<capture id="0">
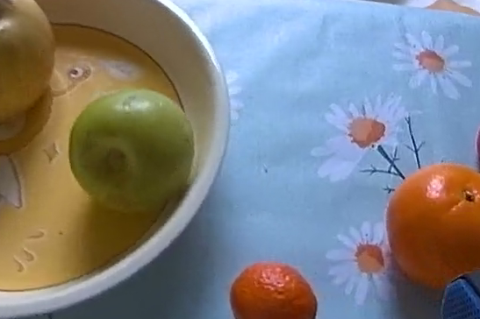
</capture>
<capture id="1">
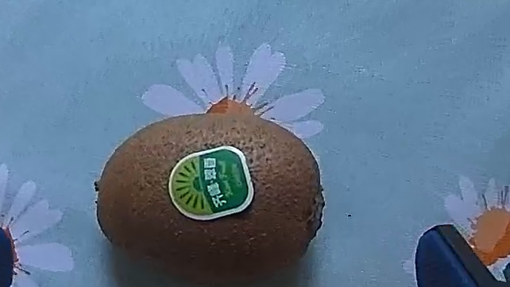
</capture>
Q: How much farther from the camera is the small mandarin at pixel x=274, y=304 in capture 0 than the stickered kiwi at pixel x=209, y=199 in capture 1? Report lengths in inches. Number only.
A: 2.9
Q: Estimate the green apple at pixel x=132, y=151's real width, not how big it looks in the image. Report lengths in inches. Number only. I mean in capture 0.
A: 2.0
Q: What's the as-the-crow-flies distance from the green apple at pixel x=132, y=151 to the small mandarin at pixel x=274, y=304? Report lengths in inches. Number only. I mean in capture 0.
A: 3.2
